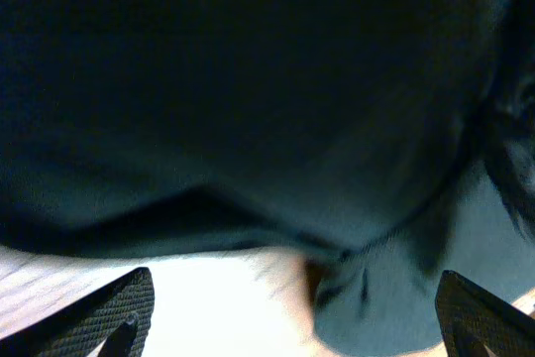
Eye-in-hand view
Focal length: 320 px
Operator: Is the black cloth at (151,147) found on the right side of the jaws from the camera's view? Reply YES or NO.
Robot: NO.
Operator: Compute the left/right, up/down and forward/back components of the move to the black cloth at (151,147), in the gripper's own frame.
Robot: Left 42 millimetres, up 40 millimetres, forward 17 millimetres.
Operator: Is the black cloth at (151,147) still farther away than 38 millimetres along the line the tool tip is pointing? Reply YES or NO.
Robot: NO.
